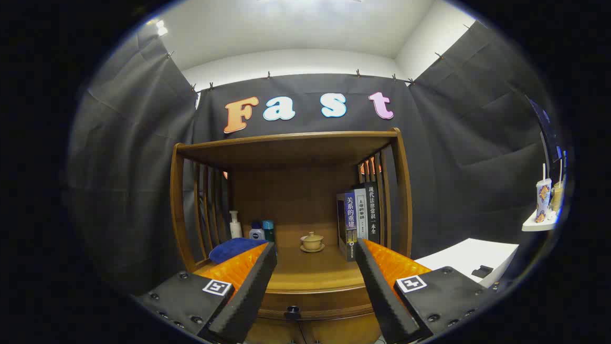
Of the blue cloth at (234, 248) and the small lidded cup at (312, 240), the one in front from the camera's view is the blue cloth.
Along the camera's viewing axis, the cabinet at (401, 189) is 0.374 m out.
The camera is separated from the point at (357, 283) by 0.324 m.
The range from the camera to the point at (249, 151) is 0.470 m.
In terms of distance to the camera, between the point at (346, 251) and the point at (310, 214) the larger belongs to the point at (310, 214).
